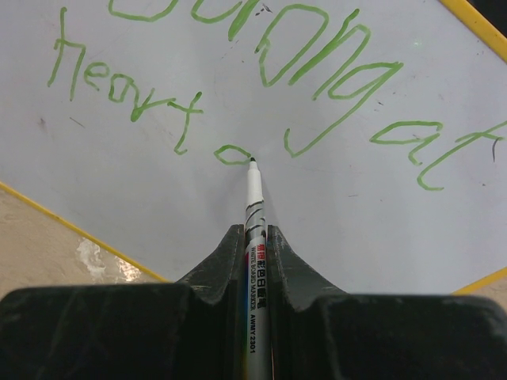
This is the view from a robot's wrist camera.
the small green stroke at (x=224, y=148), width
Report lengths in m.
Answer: 0.012
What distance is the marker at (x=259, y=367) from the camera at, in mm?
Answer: 93
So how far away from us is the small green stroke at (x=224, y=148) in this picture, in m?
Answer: 0.179
